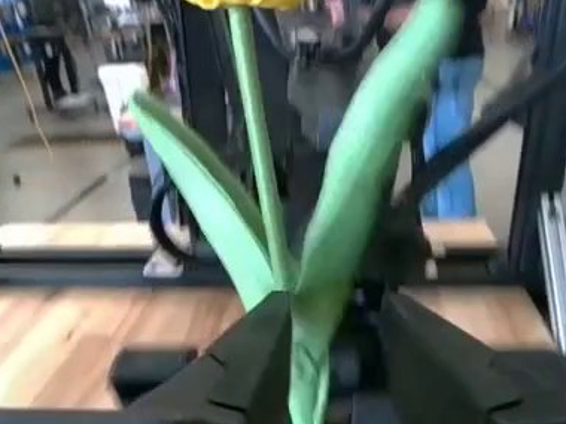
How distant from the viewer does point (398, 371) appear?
0.09 metres

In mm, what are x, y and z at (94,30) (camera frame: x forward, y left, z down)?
(5152, 1957, -1887)

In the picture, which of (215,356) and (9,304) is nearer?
(215,356)

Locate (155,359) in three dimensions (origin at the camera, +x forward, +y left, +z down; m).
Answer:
(0.192, 0.051, 0.059)

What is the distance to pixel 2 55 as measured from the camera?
16.338ft

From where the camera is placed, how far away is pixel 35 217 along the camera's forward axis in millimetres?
3091

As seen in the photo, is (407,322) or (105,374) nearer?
(407,322)

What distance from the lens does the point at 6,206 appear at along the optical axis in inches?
129.53

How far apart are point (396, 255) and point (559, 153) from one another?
0.39 meters

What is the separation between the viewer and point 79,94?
17.349 ft

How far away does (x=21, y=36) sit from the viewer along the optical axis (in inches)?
195.81

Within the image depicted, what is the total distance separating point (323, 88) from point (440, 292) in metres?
0.39

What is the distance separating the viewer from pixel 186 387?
2.48 inches

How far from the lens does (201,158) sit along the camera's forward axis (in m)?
0.14

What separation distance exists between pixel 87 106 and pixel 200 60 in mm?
5499

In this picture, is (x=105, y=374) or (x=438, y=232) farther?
(x=438, y=232)

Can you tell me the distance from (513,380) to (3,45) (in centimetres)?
590.8
